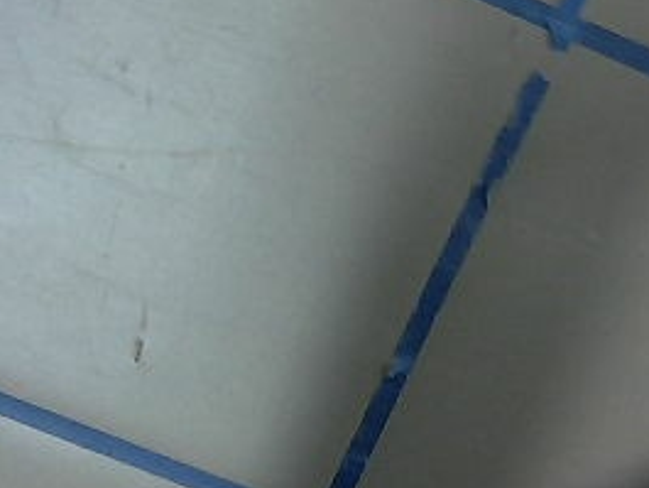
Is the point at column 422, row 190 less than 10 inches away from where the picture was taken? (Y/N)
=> N
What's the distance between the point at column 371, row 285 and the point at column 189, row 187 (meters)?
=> About 0.084 meters apart.
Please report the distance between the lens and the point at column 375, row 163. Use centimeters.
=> 45.3 centimeters or so.
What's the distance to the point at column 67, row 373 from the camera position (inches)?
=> It's 19.1 inches away.
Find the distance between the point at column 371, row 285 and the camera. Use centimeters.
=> The camera is 46.8 centimeters from the point at column 371, row 285.
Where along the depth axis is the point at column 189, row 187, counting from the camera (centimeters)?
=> Its depth is about 45.9 centimeters.
